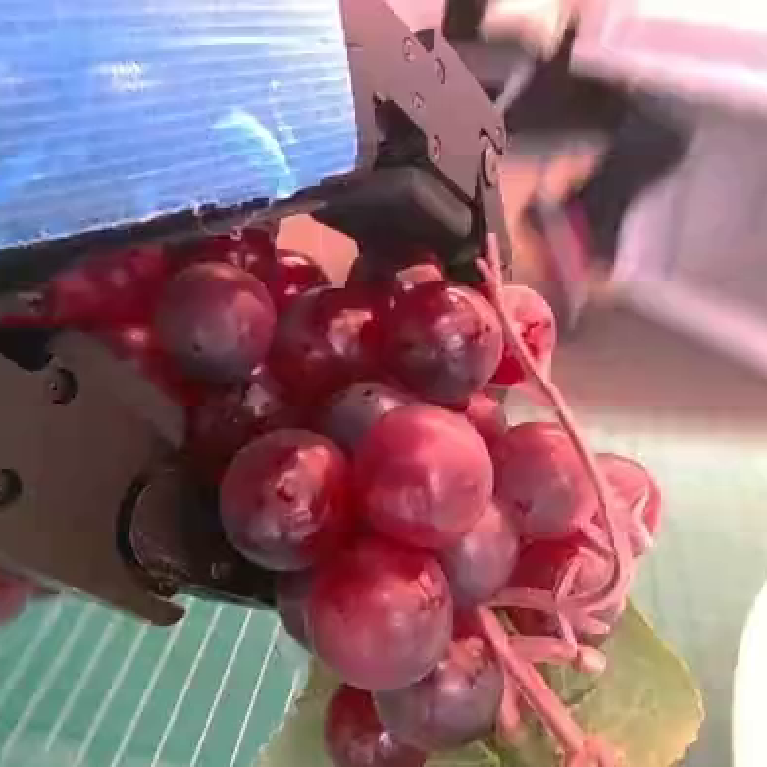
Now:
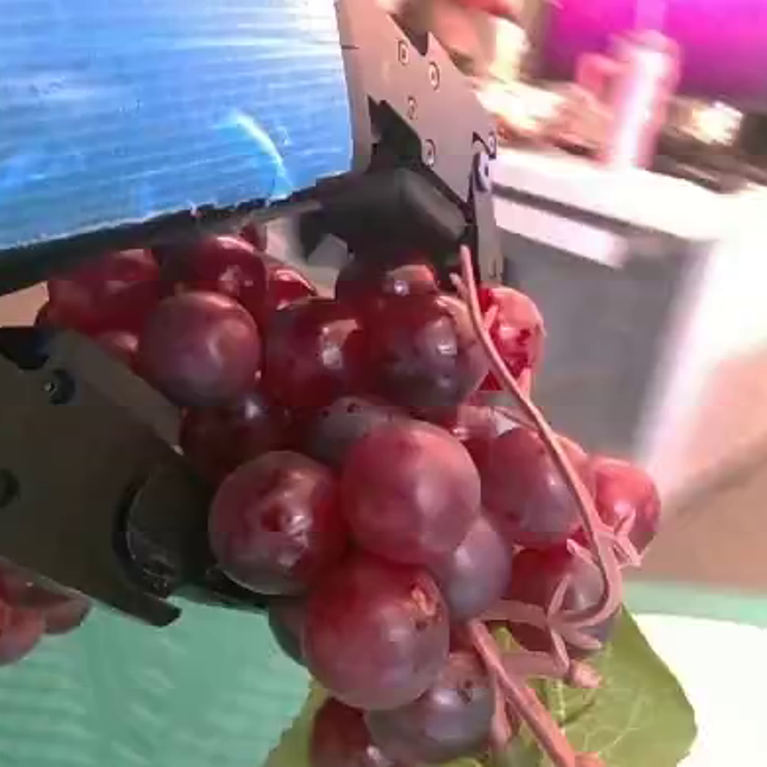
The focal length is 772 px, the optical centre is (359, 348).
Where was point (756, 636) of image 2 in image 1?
out of view
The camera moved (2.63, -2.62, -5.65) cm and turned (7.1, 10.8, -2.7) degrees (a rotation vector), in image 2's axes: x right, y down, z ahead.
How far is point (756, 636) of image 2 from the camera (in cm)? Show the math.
Match in image 1: out of view, so can't triangulate
Depth by eye ~ 35.9 cm
